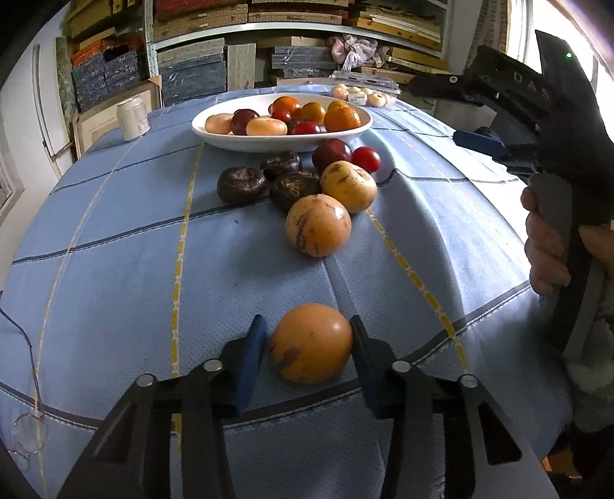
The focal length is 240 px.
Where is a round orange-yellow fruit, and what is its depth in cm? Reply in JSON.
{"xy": [312, 338], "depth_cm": 9.9}
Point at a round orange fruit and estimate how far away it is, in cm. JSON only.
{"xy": [342, 118], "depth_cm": 25.5}
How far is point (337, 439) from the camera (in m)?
0.091
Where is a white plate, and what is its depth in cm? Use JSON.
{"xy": [259, 103], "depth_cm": 36.0}
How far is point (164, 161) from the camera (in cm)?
26.1
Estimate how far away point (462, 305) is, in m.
0.139
